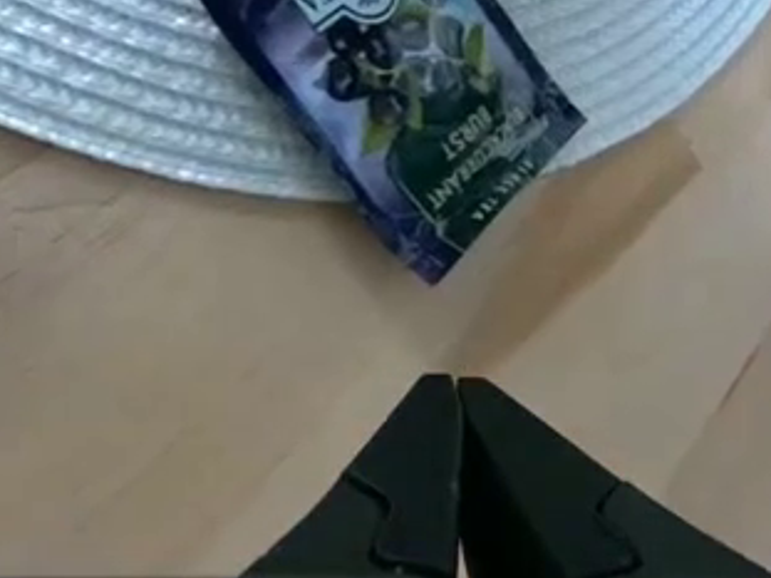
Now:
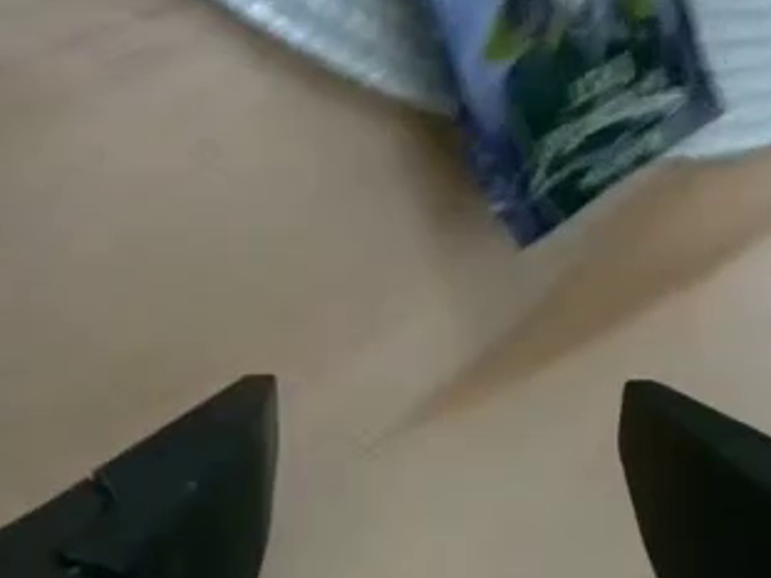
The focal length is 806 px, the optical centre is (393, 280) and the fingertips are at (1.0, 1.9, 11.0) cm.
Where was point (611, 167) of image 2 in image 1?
[496, 197]
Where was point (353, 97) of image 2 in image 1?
[274, 209]
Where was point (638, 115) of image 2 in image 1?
[507, 150]
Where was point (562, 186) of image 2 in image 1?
[457, 225]
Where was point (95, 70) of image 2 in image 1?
[84, 252]
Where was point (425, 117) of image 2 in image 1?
[333, 206]
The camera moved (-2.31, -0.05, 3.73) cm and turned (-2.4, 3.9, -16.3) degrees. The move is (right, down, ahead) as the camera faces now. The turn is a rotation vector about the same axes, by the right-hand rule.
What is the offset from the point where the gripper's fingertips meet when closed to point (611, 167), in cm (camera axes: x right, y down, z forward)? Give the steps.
Match in image 1: (496, 197)
Lens distortion: small
With the camera's turn undone = (496, 197) rotated by (2.4, -3.9, 16.3) degrees = (466, 188)
Parallax in x = 466 - 611 = -145 px
Pixels from centre = 466 - 393 = 73 px
Depth = (focal length * move right - pixels from centre * move ahead) / parallax = (806 * (-2.31) - 73 * 3.73) / (-145) = (-1861.86 - 272.29) / (-145) = -2134.15 / (-145) = 14.7 cm
Right of the camera = (x - centre x) * depth / focal length = (611 - 393) * 14.7 / 806 = 4.0 cm
Down from the camera = (y - centre y) * depth / focal length = (167 - 280) * 14.7 / 806 = -2.1 cm
Offset = (right, down, depth) - fingertips = (4.0, -2.1, 14.7) - (1.0, 1.9, 11.0) = (3.0, -4.0, 3.7) cm
If I closed now, would that point be between the fingertips? no
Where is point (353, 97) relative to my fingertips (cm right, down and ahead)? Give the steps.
Match in image 1: (274, 209)
Lens distortion: small
With the camera's turn undone = (274, 209) rotated by (2.4, -3.9, 16.3) degrees = (247, 135)
Parallax in x = 247 - 353 = -106 px
Pixels from centre = 247 - 393 = -146 px
Depth = (focal length * move right - pixels from centre * move ahead) / parallax = (806 * (-2.31) - (-146) * 3.73) / (-106) = (-1861.86 - (-544.58)) / (-106) = -1317.28 / (-106) = 12.4 cm
Right of the camera = (x - centre x) * depth / focal length = (353 - 393) * 12.4 / 806 = -0.6 cm
Down from the camera = (y - centre y) * depth / focal length = (97 - 280) * 12.4 / 806 = -2.8 cm
Offset = (right, down, depth) - fingertips = (-0.6, -2.8, 12.4) - (1.0, 1.9, 11.0) = (-1.6, -4.7, 1.4) cm
If I closed now, would that point be between the fingertips? no
